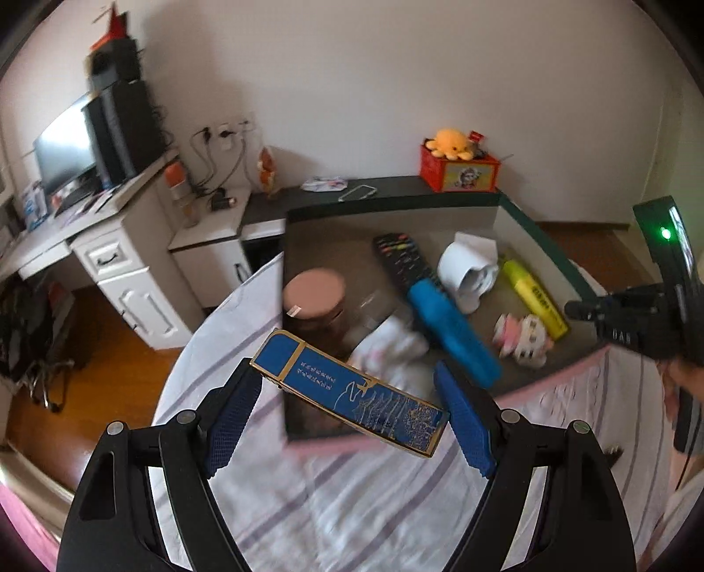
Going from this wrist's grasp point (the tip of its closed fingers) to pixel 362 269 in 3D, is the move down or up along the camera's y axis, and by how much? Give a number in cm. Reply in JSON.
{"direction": "up", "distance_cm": 5.5}

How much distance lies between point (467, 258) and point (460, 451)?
155mm

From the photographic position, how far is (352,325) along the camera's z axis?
0.693 ft

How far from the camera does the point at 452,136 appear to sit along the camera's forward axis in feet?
2.995

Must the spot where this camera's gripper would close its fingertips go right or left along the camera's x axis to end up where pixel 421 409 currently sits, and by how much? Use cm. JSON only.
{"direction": "right", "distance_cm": 2.9}

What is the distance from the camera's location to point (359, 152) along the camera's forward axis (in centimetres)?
109.9

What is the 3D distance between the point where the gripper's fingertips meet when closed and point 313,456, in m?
0.086

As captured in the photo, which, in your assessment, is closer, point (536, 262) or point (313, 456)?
point (313, 456)

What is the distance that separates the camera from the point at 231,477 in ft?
0.480

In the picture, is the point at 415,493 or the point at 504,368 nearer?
the point at 415,493

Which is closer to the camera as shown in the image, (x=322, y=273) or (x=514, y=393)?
(x=514, y=393)

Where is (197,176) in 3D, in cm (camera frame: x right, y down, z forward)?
(-67.2, -51.2, 102.4)

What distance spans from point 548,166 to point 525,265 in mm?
1577

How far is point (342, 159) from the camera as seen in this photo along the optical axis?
3.651 ft

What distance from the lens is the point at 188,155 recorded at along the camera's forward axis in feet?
3.100

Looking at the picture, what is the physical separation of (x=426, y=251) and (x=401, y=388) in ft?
0.633

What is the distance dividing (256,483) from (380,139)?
4.068 feet

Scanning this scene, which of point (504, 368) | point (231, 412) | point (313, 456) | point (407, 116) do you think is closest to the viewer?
point (231, 412)

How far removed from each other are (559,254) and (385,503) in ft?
0.906

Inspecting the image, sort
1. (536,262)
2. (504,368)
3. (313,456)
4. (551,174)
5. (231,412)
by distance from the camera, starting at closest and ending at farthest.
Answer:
(231,412)
(313,456)
(504,368)
(536,262)
(551,174)

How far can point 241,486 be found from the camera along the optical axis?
14.2cm

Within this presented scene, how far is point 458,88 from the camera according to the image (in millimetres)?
901

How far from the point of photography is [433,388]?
0.510 feet

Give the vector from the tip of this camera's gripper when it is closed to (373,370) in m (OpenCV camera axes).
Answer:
(0.018, 0.016, 0.032)

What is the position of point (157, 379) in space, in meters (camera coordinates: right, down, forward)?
(-0.826, 0.397, 0.939)

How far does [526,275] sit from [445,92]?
44.50 inches

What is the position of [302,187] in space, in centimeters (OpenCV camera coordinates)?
(-18.7, -44.5, 112.0)
